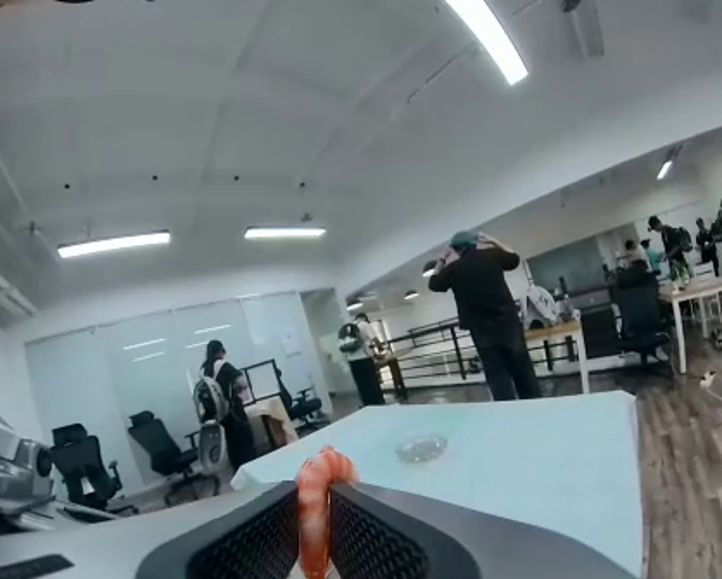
[request] Looking at this photo, what's the depth of the plate at (420, 450)?
[reply] 0.68 metres
[request] Pixel (284, 362) closer than pixel (144, 147)?
[reply] no
[request] please estimate depth for pixel (403, 470)
[reply] 0.60 metres
[request] Where along the depth axis is pixel (247, 261), counting from the camera?
[reply] 3.97 metres
[request] Who's closer to the camera, pixel (164, 379) or pixel (536, 481)?
[reply] pixel (536, 481)
[request] At what distance from the camera does pixel (185, 334) appear?
[reply] 3.05 metres
[request] distance from pixel (185, 334) to the plate at (420, 450)?
[reply] 3.50 metres
[request] Give me the direct distance from pixel (164, 379) to pixel (247, 261).
[reply] 2.17 metres
